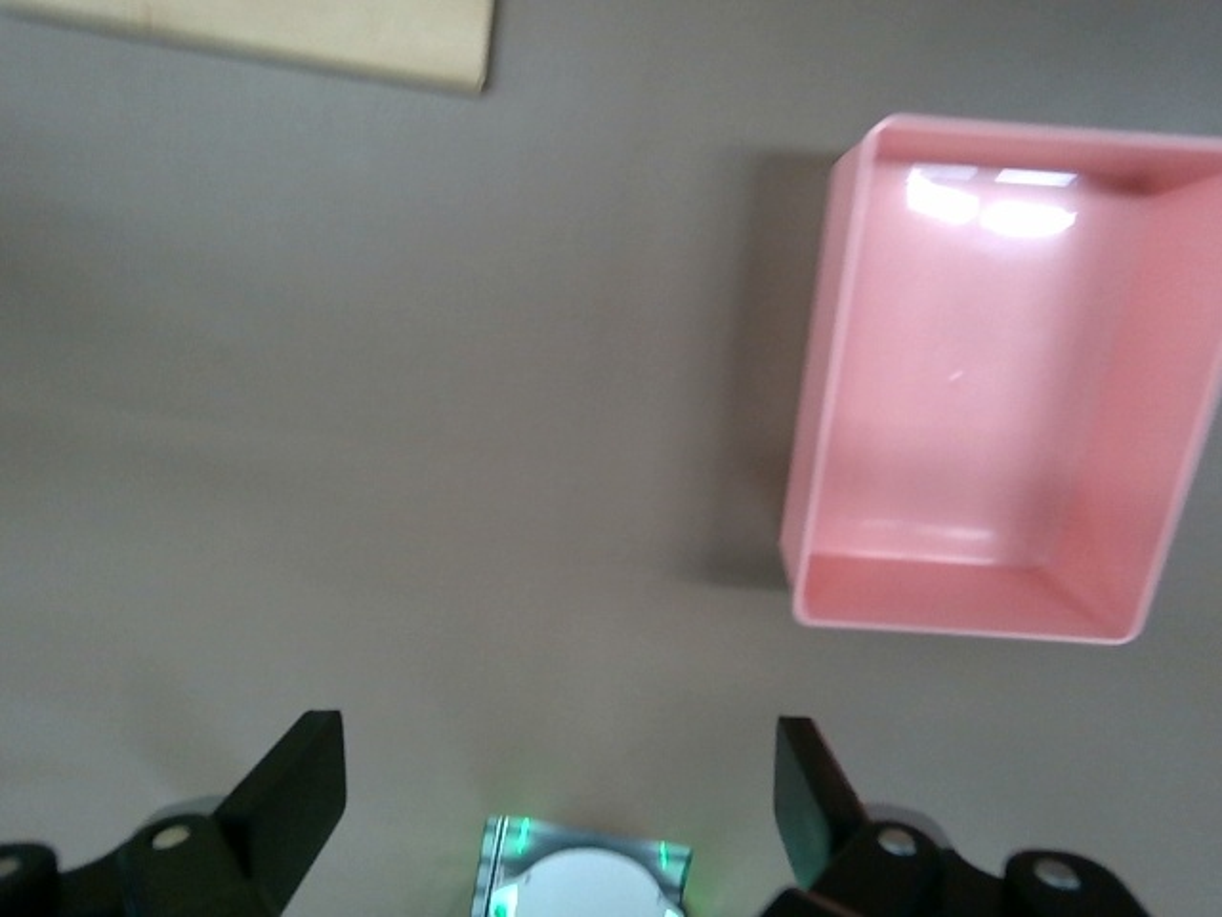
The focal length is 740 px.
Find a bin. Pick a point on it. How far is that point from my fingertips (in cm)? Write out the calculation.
Where the fingertips would meet: pixel (567, 730), depth ~ 16.4 cm
Bin: pixel (821, 438), depth ~ 47.7 cm
Forward = object depth - fingertip depth = 47.7 - 16.4 = 31.3 cm
Right of the fingertips ~ 14.4 cm
Down from the fingertips ~ -7.5 cm
Straight-line distance = sqrt(forward**2 + right**2 + down**2) = sqrt(31.3**2 + 14.4**2 + (-7.5)**2) = 35.3 cm
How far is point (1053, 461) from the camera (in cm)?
57.6
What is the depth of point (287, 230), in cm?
52.6
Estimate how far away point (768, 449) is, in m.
0.573
